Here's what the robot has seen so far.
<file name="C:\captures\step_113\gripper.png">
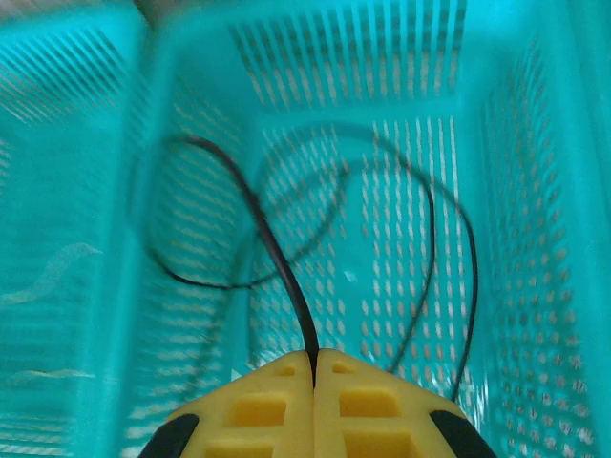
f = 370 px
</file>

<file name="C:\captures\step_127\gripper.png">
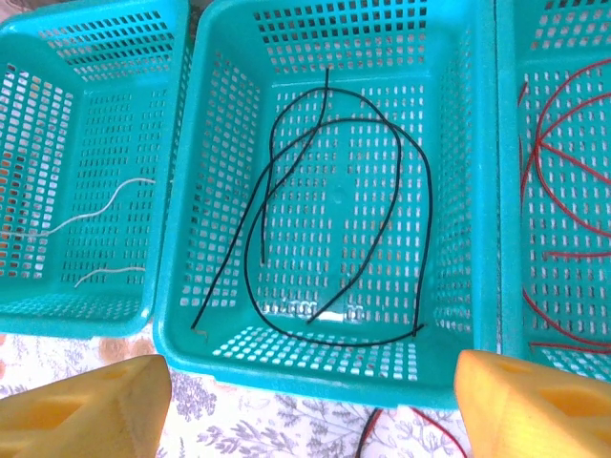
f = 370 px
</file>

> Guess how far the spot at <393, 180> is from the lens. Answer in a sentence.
The camera is 15.3 in from the spot at <393, 180>.
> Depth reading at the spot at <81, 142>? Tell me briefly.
Close to 19.7 in.
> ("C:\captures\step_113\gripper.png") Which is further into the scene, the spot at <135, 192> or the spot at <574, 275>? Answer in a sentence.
The spot at <135, 192> is further.
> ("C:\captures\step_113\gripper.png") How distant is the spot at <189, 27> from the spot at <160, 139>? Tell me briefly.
Around 3.5 in.
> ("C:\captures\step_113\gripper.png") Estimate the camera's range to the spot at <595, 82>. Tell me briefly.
Somewhere near 7.5 in.
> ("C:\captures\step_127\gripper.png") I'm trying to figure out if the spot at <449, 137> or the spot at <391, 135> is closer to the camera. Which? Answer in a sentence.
It looks like the spot at <449, 137> is nearer.
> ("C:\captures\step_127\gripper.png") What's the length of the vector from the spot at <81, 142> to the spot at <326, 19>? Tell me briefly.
Best guess: 14.3 in.
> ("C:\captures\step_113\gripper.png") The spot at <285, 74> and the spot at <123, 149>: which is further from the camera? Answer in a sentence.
The more distant is the spot at <285, 74>.
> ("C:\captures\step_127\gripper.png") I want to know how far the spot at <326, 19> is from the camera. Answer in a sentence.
That's 14.2 in.
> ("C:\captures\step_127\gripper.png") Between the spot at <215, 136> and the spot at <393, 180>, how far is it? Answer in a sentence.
They're about 7.3 in apart.
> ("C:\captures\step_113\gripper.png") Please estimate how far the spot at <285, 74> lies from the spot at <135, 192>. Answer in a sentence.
It comes to 6.2 in.
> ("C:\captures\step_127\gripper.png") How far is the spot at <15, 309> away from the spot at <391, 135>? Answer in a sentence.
It's about 16.8 in.
